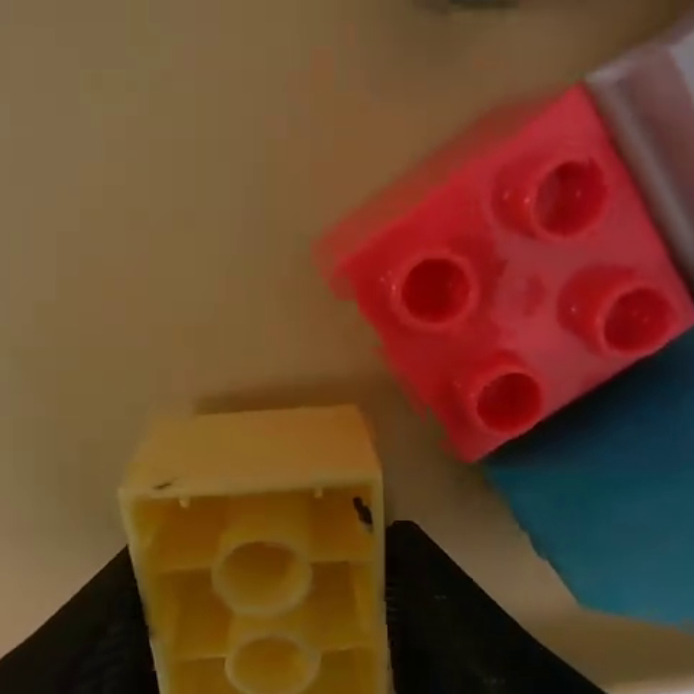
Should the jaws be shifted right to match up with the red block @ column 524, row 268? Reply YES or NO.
YES.
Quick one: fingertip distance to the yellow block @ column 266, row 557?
2.1 cm.
